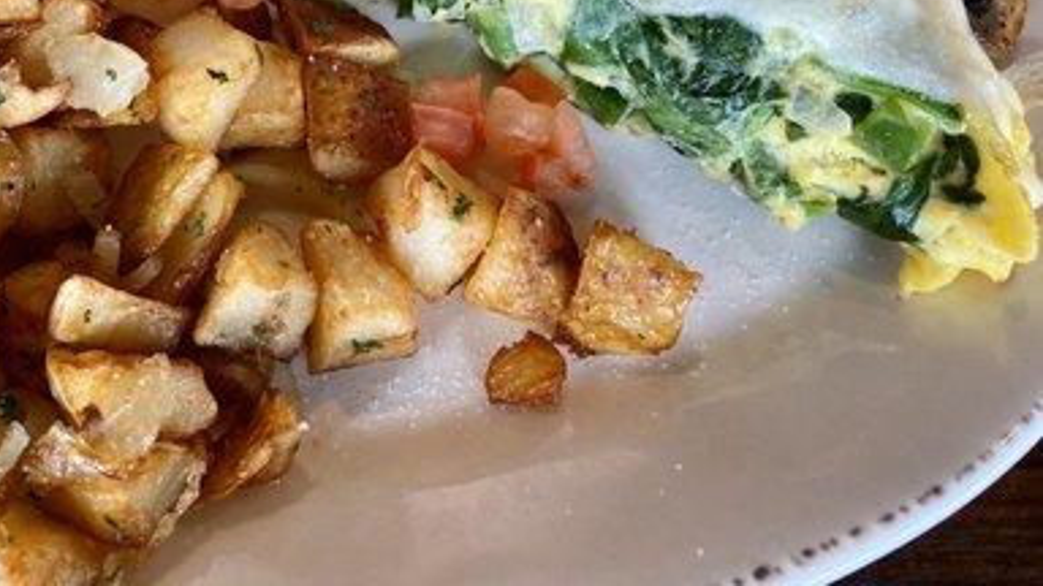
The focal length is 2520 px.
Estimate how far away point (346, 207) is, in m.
0.488
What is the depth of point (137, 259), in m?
0.452
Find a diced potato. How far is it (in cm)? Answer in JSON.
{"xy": [126, 495], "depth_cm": 41.3}
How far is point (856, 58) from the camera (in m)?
0.466
